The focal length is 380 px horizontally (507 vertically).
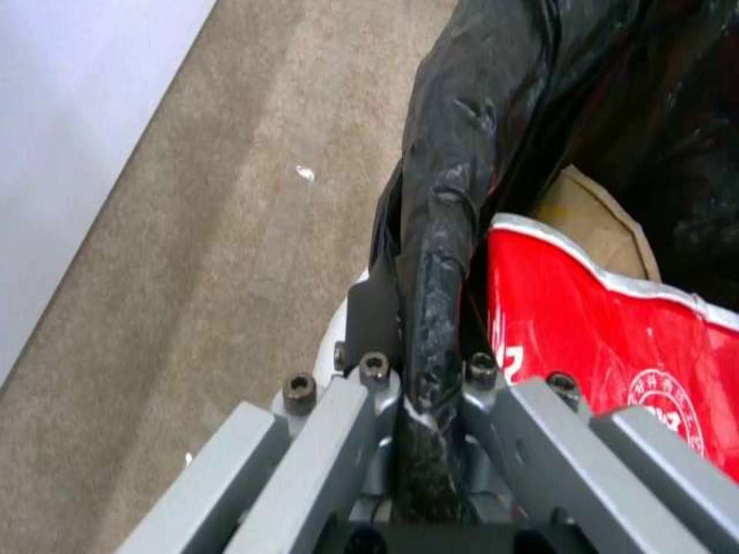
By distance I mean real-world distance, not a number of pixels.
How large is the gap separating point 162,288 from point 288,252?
0.554 ft

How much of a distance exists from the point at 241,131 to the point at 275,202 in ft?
0.362

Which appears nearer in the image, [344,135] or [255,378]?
[255,378]

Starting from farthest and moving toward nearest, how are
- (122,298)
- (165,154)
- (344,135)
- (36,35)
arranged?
(344,135) > (165,154) > (122,298) > (36,35)

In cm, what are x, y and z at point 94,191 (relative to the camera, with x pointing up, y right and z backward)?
(7.9, -33.7, -45.9)

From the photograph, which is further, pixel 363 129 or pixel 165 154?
pixel 363 129

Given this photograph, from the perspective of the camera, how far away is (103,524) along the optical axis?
39.5cm

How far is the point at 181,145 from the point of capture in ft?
1.841

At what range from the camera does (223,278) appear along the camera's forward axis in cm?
51.4

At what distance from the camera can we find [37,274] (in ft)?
1.327

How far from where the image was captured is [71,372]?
0.430 metres

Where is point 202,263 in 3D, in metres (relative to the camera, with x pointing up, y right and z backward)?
(0.015, -0.227, -0.512)

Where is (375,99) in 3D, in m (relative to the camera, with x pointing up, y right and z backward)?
(0.253, 0.012, -0.712)

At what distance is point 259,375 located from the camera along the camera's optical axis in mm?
487

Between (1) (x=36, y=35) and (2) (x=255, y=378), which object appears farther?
(2) (x=255, y=378)

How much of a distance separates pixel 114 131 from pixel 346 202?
32.1 cm

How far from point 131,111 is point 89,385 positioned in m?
0.259

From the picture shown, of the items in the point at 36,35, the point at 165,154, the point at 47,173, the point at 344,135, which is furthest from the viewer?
the point at 344,135

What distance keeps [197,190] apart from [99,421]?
255 millimetres

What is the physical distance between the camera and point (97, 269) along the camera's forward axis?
1.547 feet

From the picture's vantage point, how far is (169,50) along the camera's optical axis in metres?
0.530

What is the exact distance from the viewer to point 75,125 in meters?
0.393

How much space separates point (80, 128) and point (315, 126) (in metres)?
0.338
